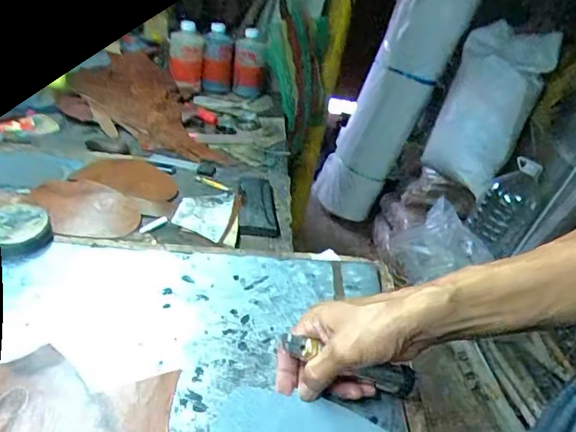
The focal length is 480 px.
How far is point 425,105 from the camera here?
2.425 m

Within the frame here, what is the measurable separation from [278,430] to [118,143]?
0.594 metres

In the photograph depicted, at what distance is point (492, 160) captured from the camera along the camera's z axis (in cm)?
200.1

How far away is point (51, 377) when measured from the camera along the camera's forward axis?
41.1 centimetres

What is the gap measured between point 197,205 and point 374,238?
1574 millimetres

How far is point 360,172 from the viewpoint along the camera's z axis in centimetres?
252.1

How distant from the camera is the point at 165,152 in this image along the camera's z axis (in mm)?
826

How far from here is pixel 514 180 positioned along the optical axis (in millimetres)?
1686

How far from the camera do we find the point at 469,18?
2.259m

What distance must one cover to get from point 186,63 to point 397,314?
85.5 cm

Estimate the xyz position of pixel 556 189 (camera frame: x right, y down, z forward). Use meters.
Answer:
(0.908, -0.091, 1.627)

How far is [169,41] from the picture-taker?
1.065 meters

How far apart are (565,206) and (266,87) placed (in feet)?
3.617

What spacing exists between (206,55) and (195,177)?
0.419m

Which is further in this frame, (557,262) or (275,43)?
(275,43)

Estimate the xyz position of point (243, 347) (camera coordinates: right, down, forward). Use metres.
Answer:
(-0.043, 0.127, 0.464)

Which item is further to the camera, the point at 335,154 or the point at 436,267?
the point at 335,154

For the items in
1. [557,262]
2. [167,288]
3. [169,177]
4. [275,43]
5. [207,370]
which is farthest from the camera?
[275,43]

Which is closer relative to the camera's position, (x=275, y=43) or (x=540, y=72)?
(x=275, y=43)

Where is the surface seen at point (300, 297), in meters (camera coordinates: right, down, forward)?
(0.014, 0.089, 0.524)

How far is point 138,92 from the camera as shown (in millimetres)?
925

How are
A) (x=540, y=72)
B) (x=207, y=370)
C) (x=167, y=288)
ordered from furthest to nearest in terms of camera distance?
(x=540, y=72)
(x=167, y=288)
(x=207, y=370)

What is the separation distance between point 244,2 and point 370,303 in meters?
1.512
